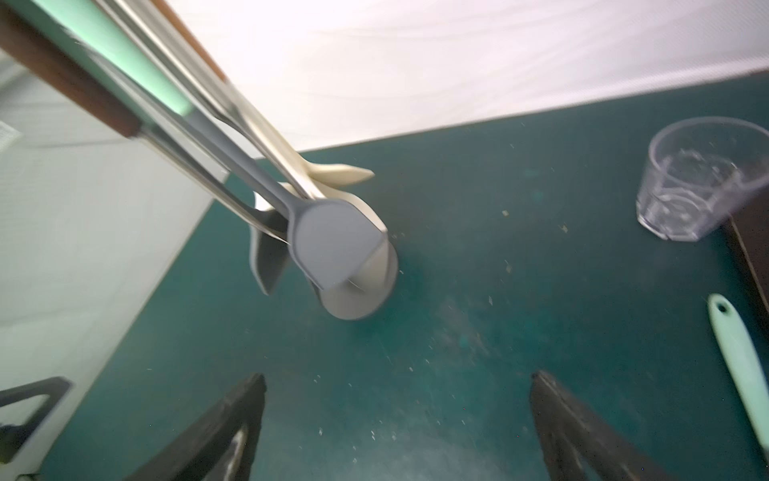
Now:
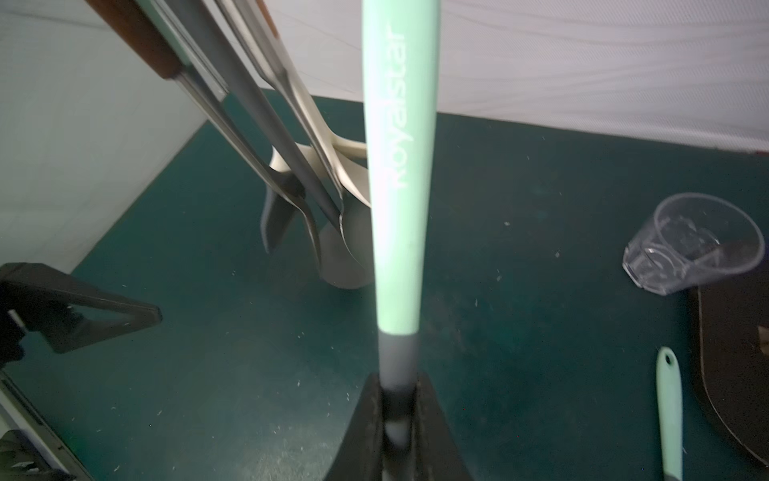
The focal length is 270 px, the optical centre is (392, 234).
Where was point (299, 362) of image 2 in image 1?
[319, 407]
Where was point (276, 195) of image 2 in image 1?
[261, 233]
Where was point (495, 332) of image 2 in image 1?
[518, 326]
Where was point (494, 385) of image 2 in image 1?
[529, 385]
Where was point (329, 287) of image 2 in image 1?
[338, 321]
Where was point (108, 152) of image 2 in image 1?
[127, 246]
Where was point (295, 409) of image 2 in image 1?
[320, 461]
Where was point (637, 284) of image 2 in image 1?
[661, 236]
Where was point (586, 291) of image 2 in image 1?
[607, 258]
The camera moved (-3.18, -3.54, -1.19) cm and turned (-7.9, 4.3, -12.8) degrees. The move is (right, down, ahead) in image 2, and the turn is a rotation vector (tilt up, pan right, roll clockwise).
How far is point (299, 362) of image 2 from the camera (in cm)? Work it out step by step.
In image 1: (319, 407)
Lens distortion: small, but non-square pixels can throw off triangulation
Depth: about 38.1 cm
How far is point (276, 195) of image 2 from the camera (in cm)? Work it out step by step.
In image 1: (261, 233)
Lens distortion: small
With the camera's turn undone = (261, 233) rotated by (7.9, -4.3, 12.8) degrees = (240, 162)
Disparity in x = 240 - 276 = -36 px
Pixels from centre = 240 - 392 = -152 px
Depth = (focal length * move right - pixels from centre * move ahead) / disparity = (270 * (-3.18) - (-152) * (-1.19)) / (-36) = (-858.6 - 180.88) / (-36) = -1039.48 / (-36) = 28.9 cm
